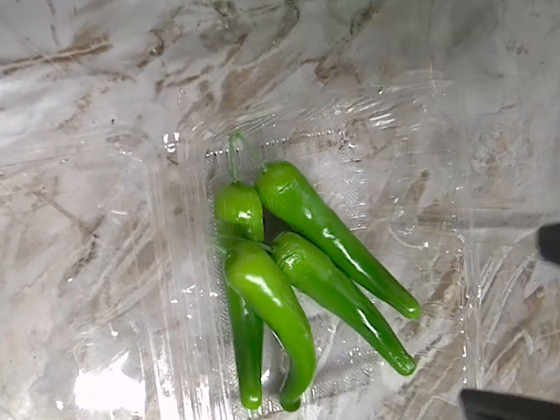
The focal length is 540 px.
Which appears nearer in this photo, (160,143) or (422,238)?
(160,143)

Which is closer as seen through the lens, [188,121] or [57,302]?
[57,302]

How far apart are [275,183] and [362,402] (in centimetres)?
13.8

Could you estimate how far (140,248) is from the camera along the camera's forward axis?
254 millimetres

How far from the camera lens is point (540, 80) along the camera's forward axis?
360 millimetres

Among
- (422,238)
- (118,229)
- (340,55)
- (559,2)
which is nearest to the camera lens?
(118,229)

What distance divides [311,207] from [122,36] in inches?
4.55

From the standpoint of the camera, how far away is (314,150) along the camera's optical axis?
0.970ft

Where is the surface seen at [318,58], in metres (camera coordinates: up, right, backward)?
(0.072, 0.016, -0.293)

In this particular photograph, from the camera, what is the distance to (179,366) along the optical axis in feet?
0.880

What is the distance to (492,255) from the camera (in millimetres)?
356

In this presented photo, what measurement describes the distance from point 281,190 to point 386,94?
0.092 meters

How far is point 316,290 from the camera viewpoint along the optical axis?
26.4cm

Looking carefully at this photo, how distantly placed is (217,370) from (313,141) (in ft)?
0.402

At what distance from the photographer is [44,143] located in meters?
0.230

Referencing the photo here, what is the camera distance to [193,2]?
0.849 feet

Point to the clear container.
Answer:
(46, 367)

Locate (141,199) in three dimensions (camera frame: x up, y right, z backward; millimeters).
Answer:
(4, -68, -253)
